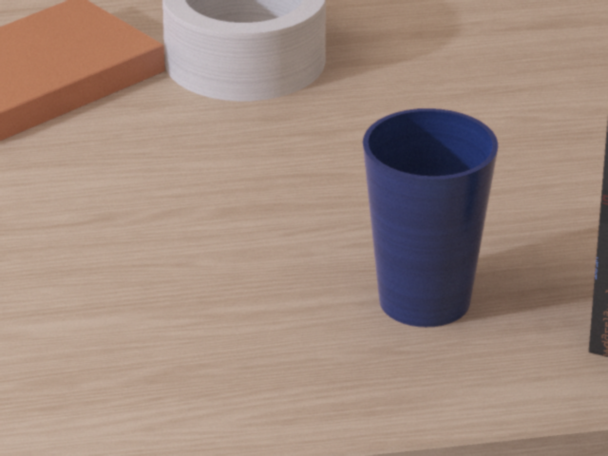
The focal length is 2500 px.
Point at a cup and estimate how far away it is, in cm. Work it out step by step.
Position in the image: (427, 210)
Endpoints: (430, 108), (430, 327)
Size in pixels = 327 - 108 = 219 px
Actual size ≈ 11.8 cm
Distance from the camera = focal length * actual size / size in pixels = 2500 * 11.8 / 219 = 134.7 cm
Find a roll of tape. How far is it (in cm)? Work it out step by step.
Position in the image: (244, 47)
Endpoints: (164, 50), (324, 50)
Size in pixels = 324 - 164 = 160 px
Actual size ≈ 10.0 cm
Distance from the camera = focal length * actual size / size in pixels = 2500 * 10.0 / 160 = 156.2 cm
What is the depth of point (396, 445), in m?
1.27
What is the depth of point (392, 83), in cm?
157.4
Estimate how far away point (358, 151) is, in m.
1.51
